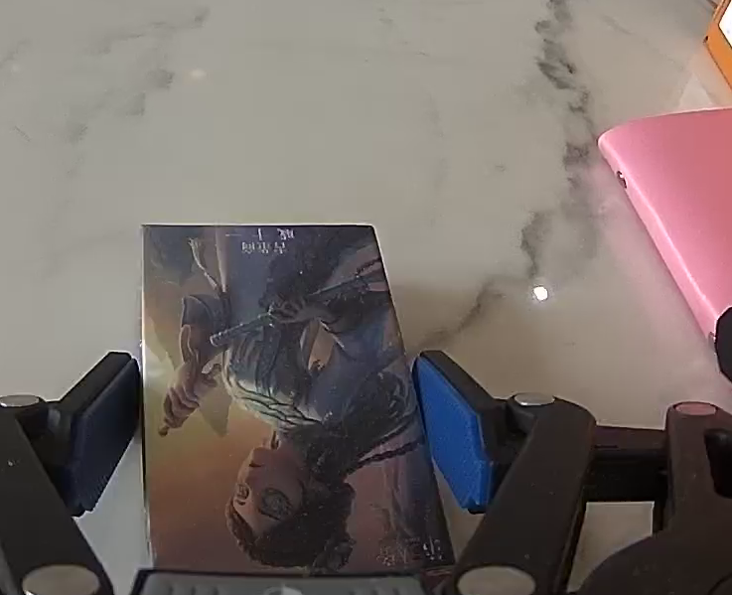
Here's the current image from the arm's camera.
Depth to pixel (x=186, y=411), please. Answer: About 13.3 centimeters
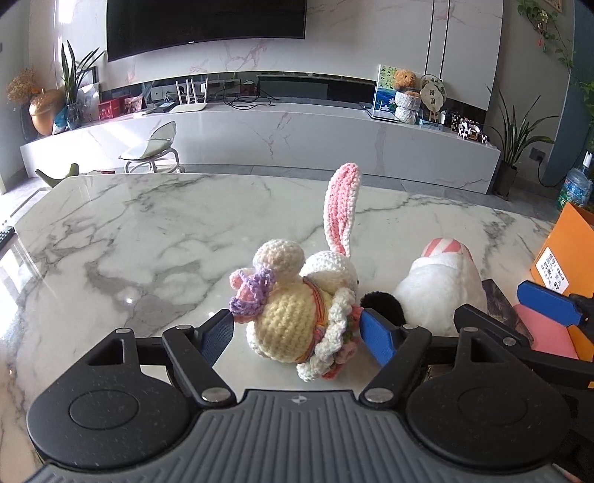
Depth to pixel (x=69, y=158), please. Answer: About 134.1 centimeters
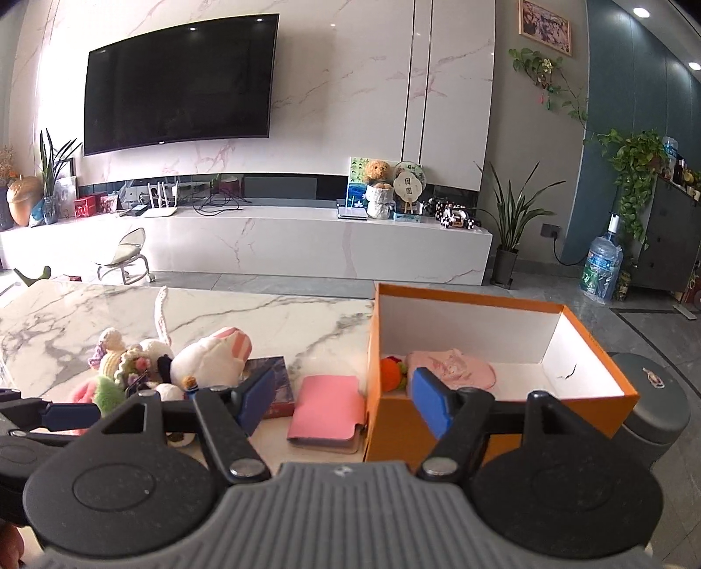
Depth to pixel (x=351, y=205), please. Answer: About 175.5 centimeters
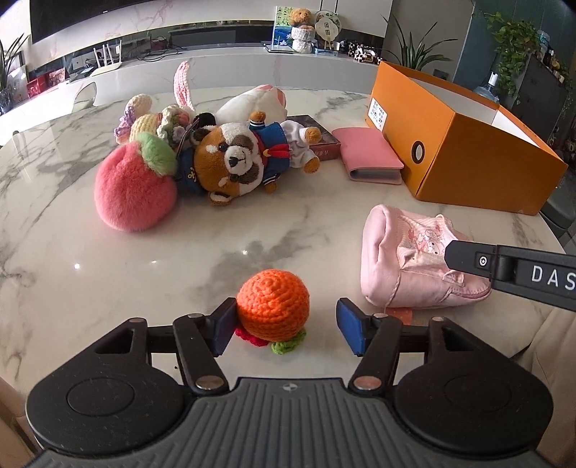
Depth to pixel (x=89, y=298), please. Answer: About 17.0 centimeters
